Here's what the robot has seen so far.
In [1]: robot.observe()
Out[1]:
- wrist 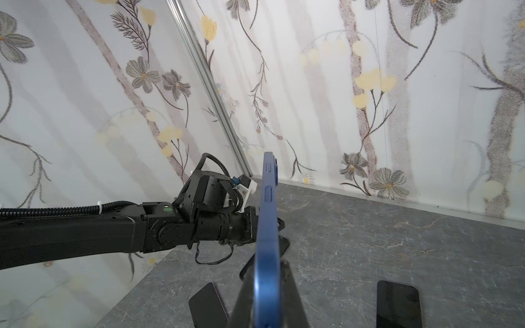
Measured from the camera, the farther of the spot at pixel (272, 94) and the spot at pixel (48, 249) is the spot at pixel (272, 94).
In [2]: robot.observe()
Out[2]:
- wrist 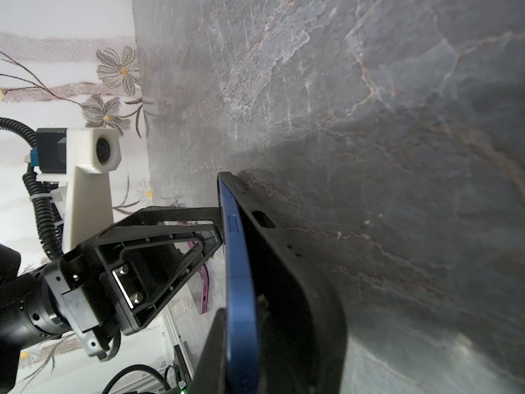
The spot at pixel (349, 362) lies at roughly 12.4 cm from the camera.
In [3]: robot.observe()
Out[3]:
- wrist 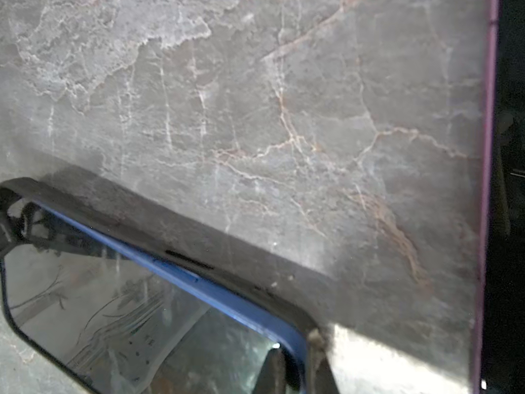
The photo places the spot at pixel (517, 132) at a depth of 6.9 cm.
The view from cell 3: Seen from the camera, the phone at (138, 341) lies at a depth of 14.4 cm.
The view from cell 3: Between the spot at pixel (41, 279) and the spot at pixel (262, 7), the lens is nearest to the spot at pixel (262, 7).
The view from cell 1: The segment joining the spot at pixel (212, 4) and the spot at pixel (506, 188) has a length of 87.9 cm.
